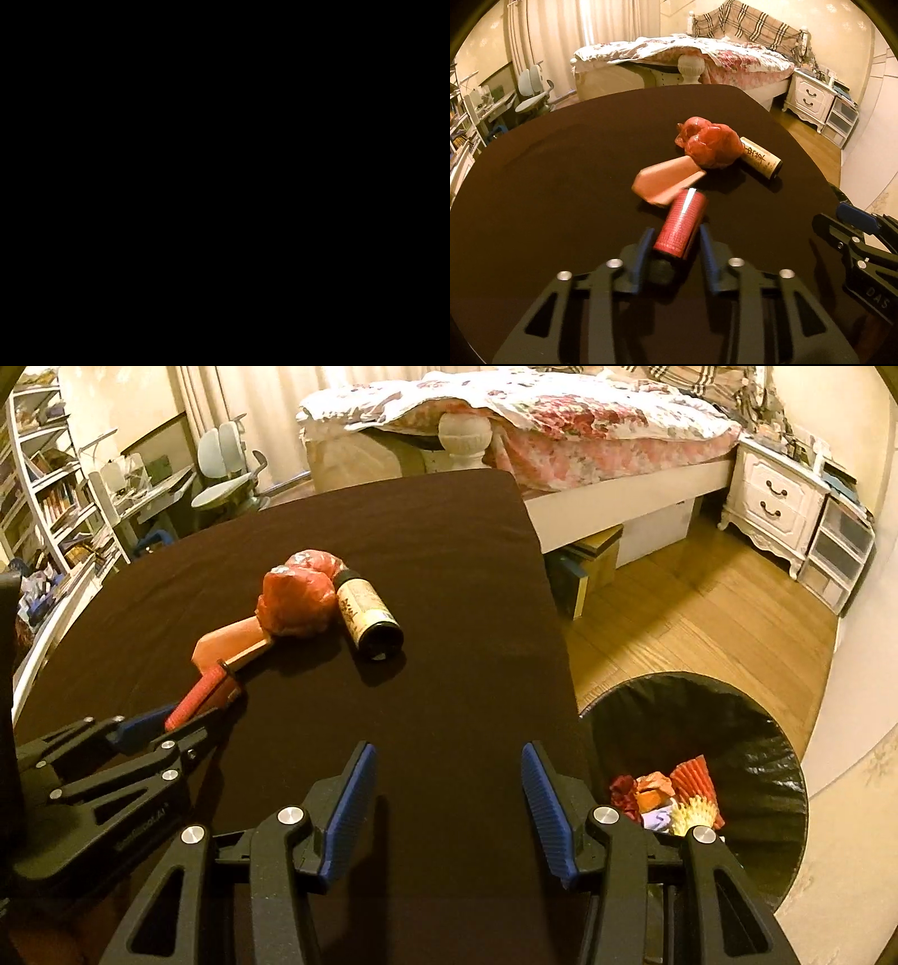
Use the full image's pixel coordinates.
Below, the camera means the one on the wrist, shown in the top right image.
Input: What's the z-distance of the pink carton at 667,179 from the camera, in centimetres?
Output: 13.9 cm
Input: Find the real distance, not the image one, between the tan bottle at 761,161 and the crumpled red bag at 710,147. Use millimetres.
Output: 53 mm
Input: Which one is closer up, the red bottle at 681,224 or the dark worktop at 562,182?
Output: the red bottle
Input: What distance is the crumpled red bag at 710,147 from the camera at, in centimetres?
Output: 14.0 cm
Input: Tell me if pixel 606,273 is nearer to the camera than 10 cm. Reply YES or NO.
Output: YES
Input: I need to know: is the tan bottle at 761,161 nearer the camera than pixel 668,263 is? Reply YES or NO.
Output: NO
